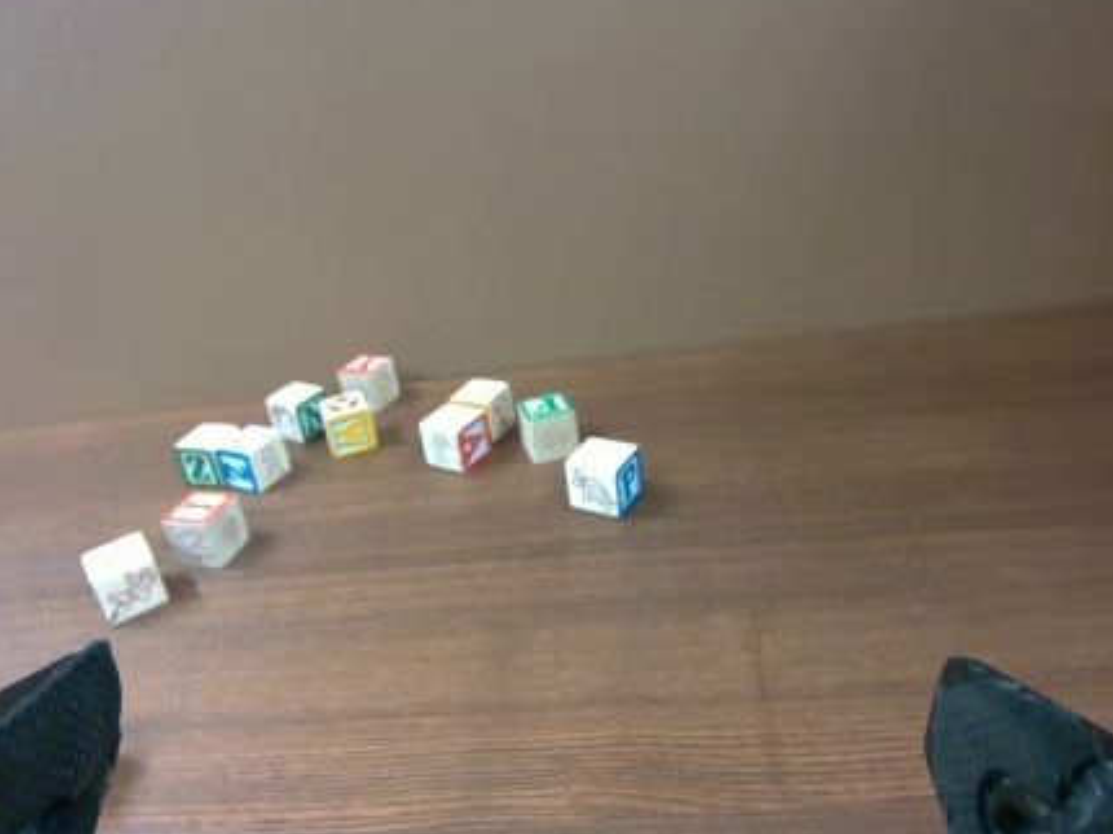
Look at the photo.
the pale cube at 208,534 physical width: 4 centimeters
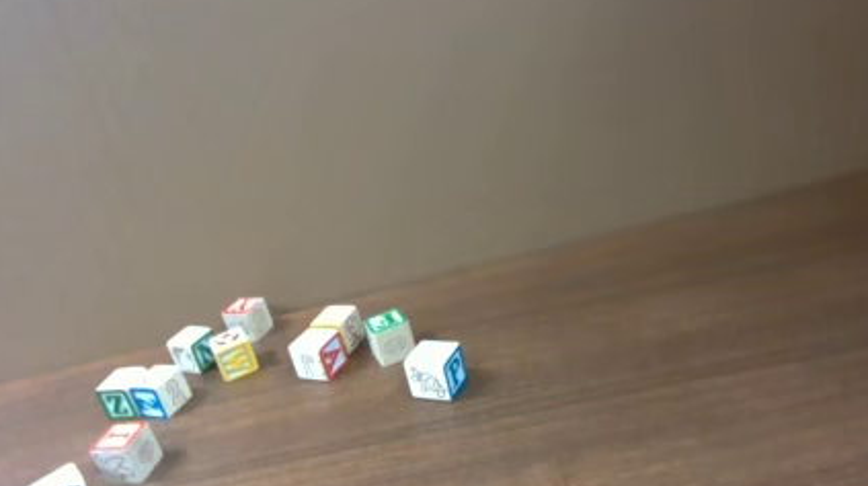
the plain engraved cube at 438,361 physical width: 4 centimeters
